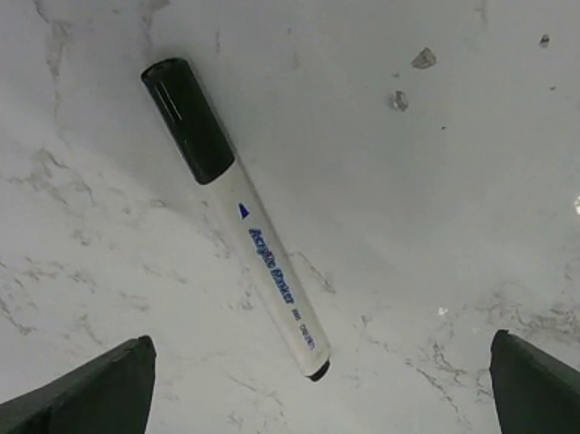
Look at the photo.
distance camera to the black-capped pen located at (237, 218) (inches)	7.0
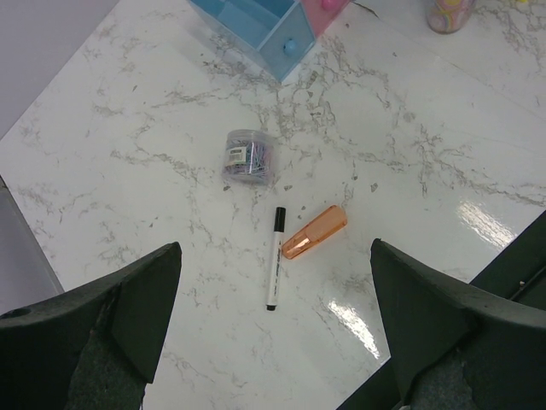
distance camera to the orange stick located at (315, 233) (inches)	15.1
